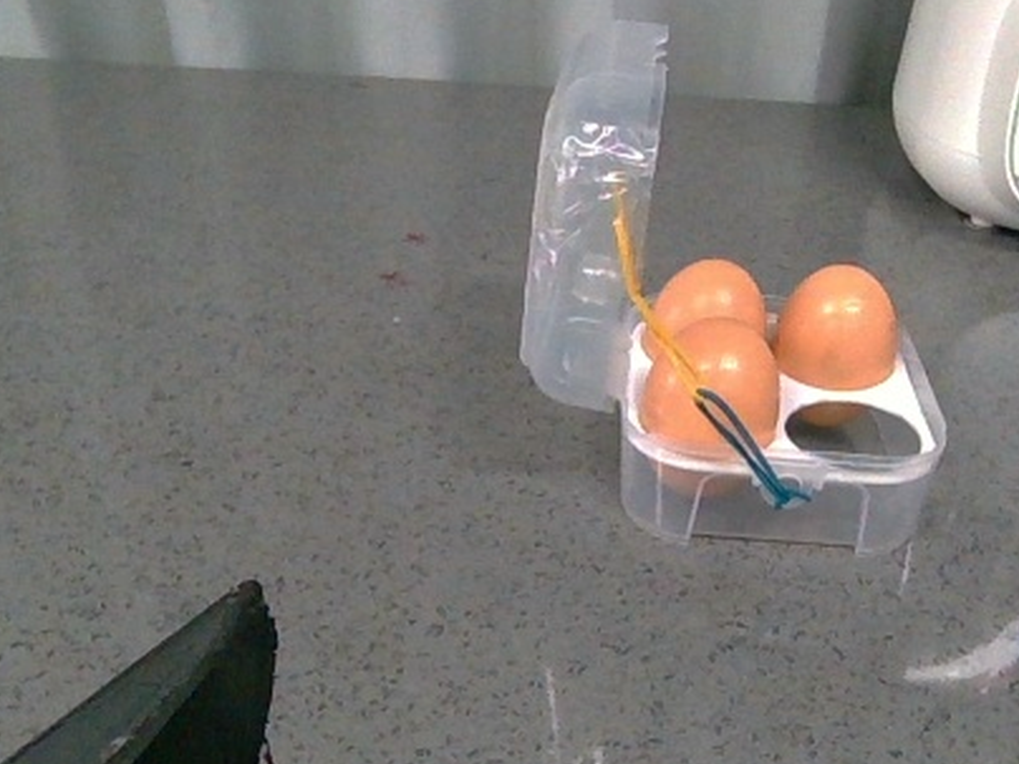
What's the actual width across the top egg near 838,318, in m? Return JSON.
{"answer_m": 0.039}

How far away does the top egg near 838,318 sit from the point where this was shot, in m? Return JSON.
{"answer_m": 0.333}

